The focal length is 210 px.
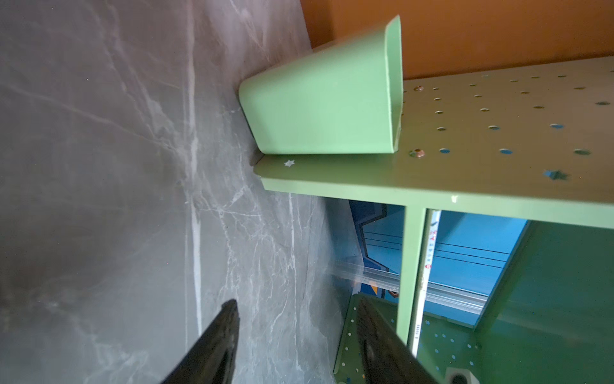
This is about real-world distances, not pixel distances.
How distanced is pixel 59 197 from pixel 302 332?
0.299m

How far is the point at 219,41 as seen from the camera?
0.141 m

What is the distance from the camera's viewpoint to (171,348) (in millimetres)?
126

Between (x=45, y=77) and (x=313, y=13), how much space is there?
25.5 cm

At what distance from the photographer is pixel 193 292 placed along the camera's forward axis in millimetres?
136

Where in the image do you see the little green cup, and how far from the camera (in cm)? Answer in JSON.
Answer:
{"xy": [318, 99], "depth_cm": 12.3}

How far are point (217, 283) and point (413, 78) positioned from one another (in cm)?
29.7

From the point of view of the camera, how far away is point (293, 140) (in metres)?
0.151

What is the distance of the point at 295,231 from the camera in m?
0.259

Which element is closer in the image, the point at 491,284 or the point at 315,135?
the point at 315,135

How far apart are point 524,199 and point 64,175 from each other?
0.637 ft

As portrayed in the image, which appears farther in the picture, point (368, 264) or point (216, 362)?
point (368, 264)

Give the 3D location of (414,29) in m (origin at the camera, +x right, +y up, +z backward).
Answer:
(0.124, 0.159, -0.231)

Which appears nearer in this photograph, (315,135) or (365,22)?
(315,135)

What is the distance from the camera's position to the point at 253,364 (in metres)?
0.199

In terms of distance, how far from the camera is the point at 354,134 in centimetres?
12.6

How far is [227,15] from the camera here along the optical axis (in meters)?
0.145

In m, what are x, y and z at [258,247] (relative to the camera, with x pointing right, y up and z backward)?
(-0.036, -0.050, -0.194)
